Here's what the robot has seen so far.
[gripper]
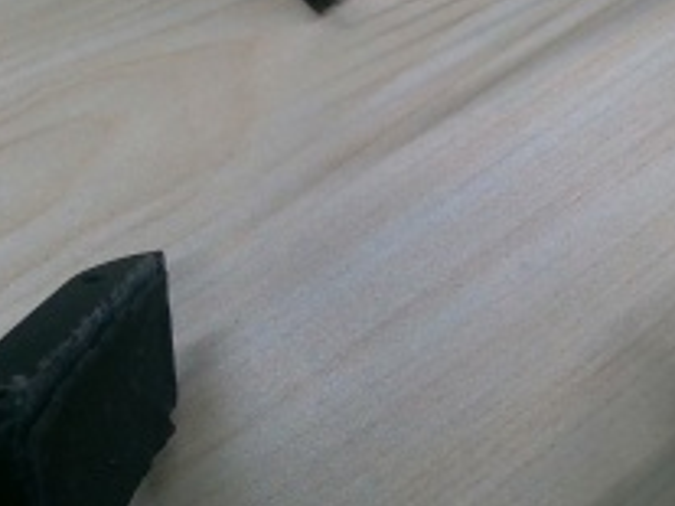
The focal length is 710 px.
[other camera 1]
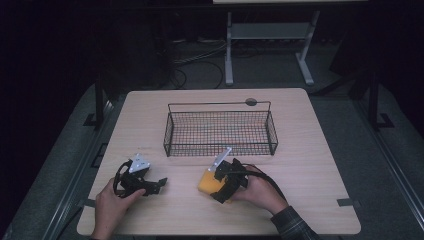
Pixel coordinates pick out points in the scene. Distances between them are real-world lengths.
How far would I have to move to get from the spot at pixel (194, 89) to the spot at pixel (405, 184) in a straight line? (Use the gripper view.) The 3D distance between the spot at pixel (194, 89) and the spot at pixel (405, 184) comes to 0.05 m.
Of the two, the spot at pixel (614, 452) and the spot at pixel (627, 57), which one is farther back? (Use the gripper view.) Of the spot at pixel (614, 452) and the spot at pixel (627, 57), the one sitting further away is the spot at pixel (627, 57).
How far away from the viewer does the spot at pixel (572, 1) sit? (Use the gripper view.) The distance between the lens and the spot at pixel (572, 1) is 0.15 m.
